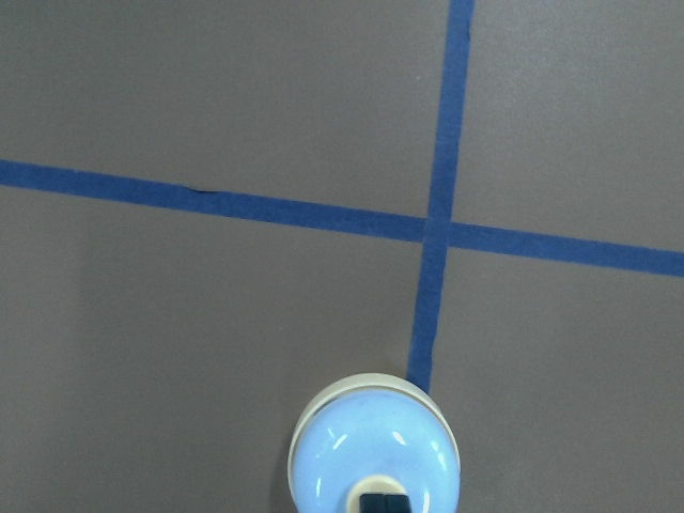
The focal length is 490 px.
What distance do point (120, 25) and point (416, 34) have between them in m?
0.12

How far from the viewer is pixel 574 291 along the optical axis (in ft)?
0.65

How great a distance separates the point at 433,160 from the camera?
19.7 cm

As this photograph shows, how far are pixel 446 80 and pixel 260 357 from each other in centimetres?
13.3

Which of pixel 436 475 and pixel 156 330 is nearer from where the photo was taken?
pixel 436 475

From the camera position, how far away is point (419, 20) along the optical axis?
198 millimetres

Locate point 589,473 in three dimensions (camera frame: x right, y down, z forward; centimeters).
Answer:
(9.9, 8.8, 19.6)

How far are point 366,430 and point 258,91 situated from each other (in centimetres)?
13.5

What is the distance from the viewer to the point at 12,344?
0.20 metres

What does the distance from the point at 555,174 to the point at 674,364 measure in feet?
0.30

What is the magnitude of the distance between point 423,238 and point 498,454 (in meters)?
0.09

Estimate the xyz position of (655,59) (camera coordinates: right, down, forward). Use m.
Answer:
(0.127, -0.079, 0.198)

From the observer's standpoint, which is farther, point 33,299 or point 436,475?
point 33,299

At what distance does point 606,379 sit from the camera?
19.7 centimetres

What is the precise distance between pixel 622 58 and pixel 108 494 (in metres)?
0.27

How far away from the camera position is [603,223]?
197mm

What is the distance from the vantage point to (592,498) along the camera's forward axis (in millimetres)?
196

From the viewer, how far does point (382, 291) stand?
19.7cm

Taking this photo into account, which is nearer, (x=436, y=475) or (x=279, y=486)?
(x=436, y=475)

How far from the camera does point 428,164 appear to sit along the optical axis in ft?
0.65

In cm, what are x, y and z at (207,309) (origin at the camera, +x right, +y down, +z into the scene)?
(-5.3, 2.2, 19.6)
